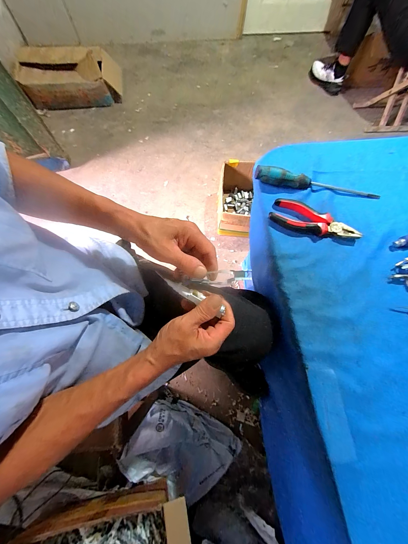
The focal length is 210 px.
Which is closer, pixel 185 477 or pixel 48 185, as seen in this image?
pixel 48 185

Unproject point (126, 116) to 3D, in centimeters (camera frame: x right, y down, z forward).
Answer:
(-49.1, -98.1, 129.6)

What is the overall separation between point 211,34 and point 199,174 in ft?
4.267

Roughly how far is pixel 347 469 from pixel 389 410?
0.102m

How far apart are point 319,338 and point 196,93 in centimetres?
169.8

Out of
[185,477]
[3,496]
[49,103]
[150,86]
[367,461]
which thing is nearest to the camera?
[3,496]

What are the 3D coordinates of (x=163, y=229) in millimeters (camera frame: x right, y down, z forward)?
(-57, -59, 286)

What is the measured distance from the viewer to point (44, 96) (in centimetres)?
122.0

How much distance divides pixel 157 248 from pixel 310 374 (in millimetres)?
289

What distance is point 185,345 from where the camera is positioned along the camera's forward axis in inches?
10.72

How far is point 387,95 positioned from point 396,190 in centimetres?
142.8

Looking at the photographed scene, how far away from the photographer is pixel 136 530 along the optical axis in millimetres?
630

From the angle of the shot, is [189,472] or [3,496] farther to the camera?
[189,472]

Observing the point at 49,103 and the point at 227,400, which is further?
the point at 49,103

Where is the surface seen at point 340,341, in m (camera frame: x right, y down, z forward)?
(0.214, 0.110, 0.323)

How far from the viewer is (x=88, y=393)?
26.5 centimetres

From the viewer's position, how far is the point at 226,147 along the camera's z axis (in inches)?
50.36

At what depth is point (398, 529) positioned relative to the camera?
252 millimetres

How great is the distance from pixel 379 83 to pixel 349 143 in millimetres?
1494

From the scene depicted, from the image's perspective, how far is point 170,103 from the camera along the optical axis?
53.52 inches

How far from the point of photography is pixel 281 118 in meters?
1.345

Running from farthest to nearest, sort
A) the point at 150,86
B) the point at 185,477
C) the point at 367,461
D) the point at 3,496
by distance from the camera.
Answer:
the point at 150,86
the point at 185,477
the point at 367,461
the point at 3,496

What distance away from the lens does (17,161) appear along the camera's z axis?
0.276 m
